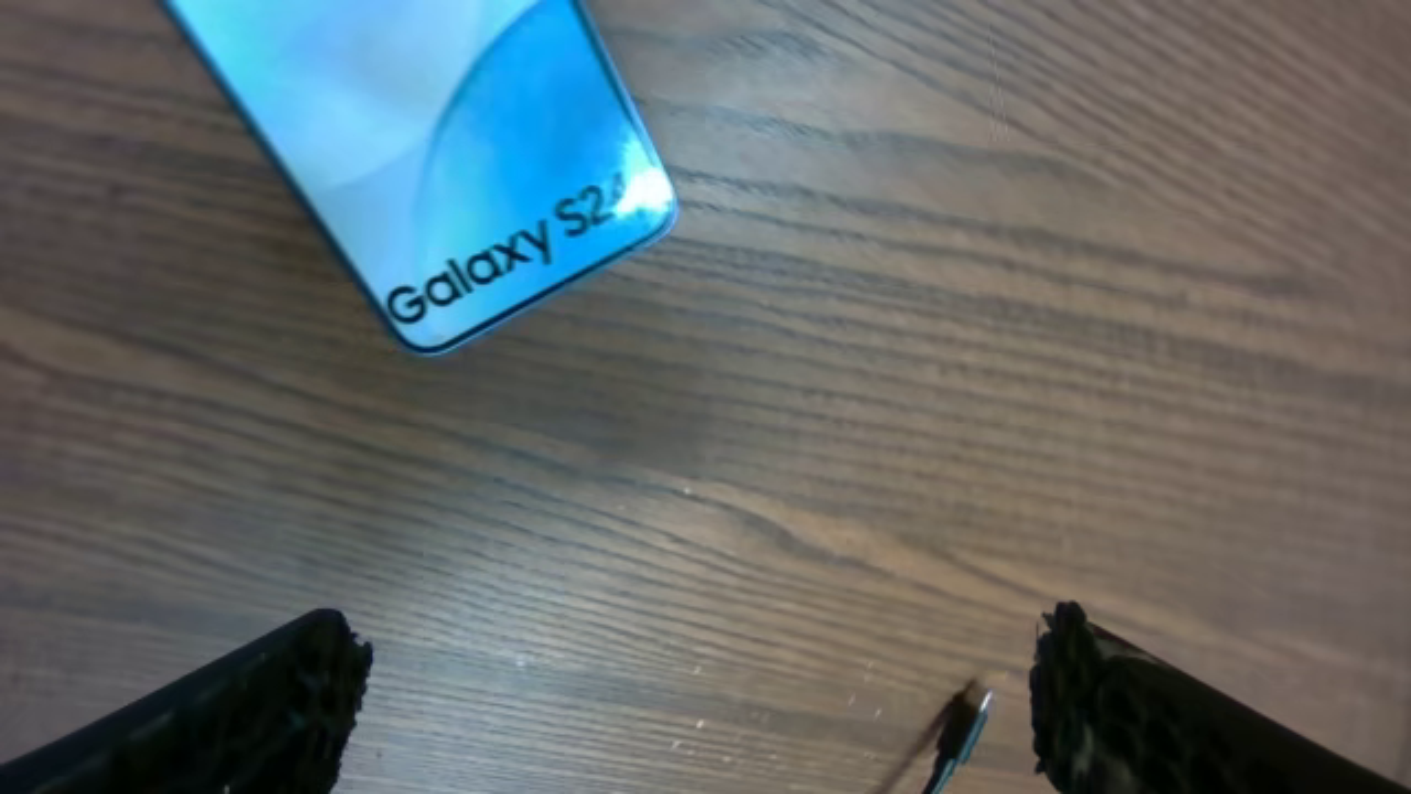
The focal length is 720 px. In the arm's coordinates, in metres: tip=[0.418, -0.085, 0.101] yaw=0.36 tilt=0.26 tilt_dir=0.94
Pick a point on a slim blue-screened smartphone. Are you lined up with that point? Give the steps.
Slim blue-screened smartphone: pixel (437, 109)
Where the gripper would land: (619, 401)
Offset right in the image ≈ -0.038 m
Offset up in the image ≈ 0.072 m
Image right, in the arm's axes = (cos(yaw), sin(yaw)) = (cos(0.36), sin(0.36)) = (0.936, 0.352)
Image up, in the arm's axes = (-sin(yaw), cos(yaw)) = (-0.352, 0.936)
Move = offset right · image right + offset up · image up = -0.038 · (0.936, 0.352) + 0.072 · (-0.352, 0.936) = (-0.061, 0.054) m
New position = tip + move = (0.418, -0.085) + (-0.061, 0.054) = (0.357, -0.031) m
Distance to move = √((-0.061)² + 0.054²) = 0.081 m
Lined up (within 0.02 m)? 0.081 ≥ 0.02, so no
